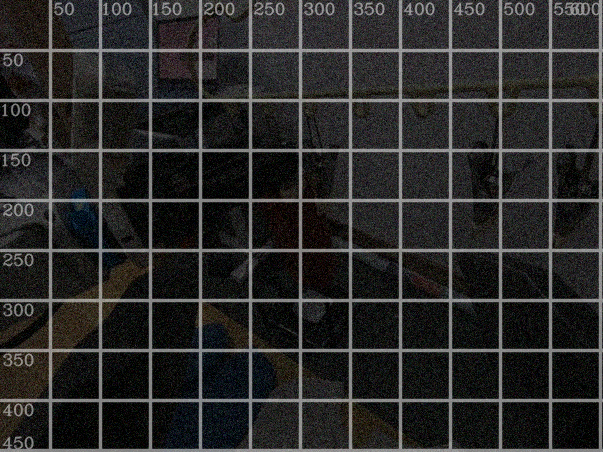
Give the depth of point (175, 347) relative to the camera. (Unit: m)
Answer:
It's roughly 0.080m from the lens.
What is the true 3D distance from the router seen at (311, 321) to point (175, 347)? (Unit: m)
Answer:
Estimated: 1.048m.
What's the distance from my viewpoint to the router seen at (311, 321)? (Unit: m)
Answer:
Somewhere near 1.094m.
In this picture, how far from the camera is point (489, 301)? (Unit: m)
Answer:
Close to 0.092m.
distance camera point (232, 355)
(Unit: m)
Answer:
Looks like 0.392m.
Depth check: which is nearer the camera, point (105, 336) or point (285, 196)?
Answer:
That's point (105, 336).
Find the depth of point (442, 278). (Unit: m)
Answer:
About 1.174m from the camera.
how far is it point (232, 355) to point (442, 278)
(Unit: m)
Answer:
Around 0.940m.
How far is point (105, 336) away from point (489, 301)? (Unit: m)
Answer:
Around 0.086m, point to point.
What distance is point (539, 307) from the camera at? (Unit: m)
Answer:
Depth: 0.071m.
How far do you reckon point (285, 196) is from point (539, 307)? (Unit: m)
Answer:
Straight line: 0.195m.
